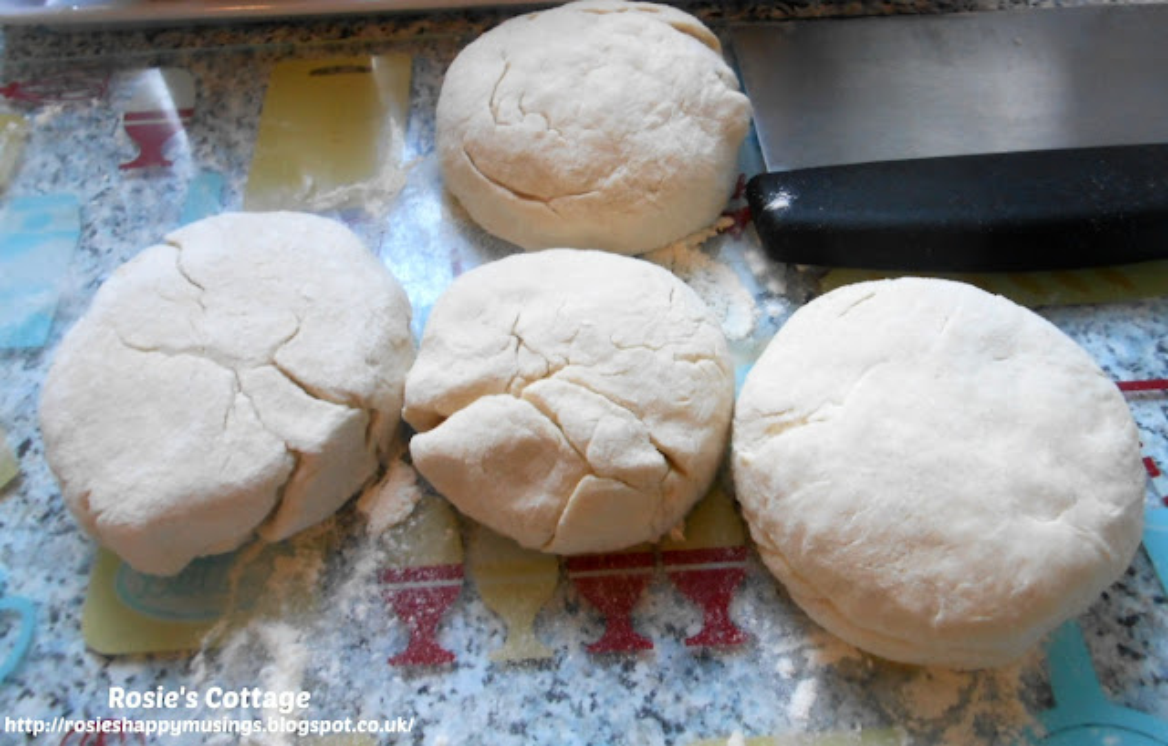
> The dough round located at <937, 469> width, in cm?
It's about 11.0 cm across.
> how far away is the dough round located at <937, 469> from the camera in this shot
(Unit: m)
The dough round located at <937, 469> sits about 0.300 m away.
